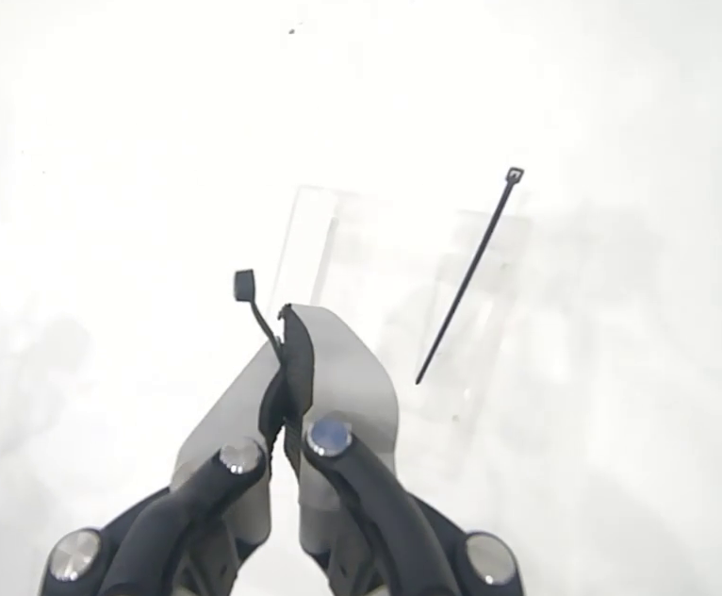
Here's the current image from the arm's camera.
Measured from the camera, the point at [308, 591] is 21.2 cm away.
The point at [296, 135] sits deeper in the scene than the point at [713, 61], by 4.2 cm.
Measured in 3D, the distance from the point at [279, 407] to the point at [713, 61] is 20.6 cm.
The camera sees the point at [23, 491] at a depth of 27.0 cm.
